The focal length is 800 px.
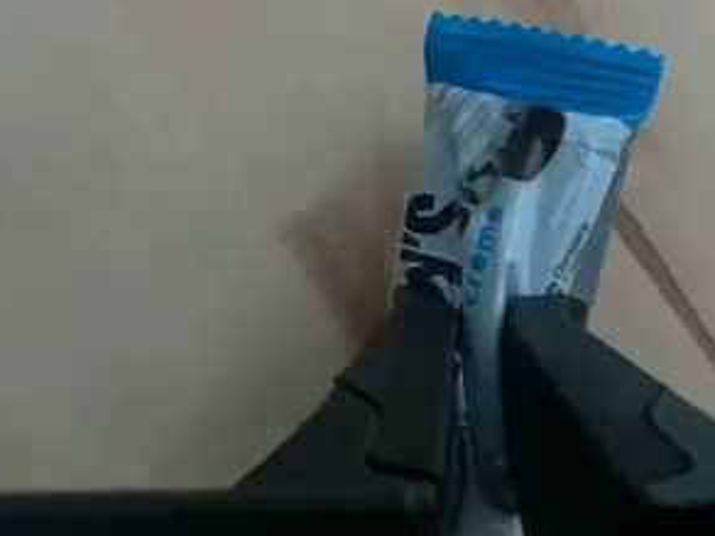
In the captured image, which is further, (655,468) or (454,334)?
(454,334)

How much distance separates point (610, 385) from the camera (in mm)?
75

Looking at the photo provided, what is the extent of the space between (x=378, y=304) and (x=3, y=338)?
0.174ft

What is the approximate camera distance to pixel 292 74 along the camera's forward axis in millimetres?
124

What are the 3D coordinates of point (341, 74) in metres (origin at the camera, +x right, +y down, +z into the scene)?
(-0.002, -0.031, 0.125)

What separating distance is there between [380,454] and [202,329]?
59 millimetres

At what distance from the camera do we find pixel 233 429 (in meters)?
0.118

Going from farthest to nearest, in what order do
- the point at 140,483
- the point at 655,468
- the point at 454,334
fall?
the point at 140,483 > the point at 454,334 > the point at 655,468

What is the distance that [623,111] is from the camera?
0.101 meters

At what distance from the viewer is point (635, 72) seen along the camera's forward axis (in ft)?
0.326

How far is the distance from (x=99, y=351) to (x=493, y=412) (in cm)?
5.7

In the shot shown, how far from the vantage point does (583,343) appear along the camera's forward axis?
0.280 ft

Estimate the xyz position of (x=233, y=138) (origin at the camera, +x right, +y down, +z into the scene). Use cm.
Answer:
(-1.9, -2.0, 12.3)

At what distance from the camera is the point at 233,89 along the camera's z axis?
124 mm

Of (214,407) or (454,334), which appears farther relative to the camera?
(214,407)

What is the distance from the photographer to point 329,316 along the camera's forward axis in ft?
0.394

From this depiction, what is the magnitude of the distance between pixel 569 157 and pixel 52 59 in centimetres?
7.9
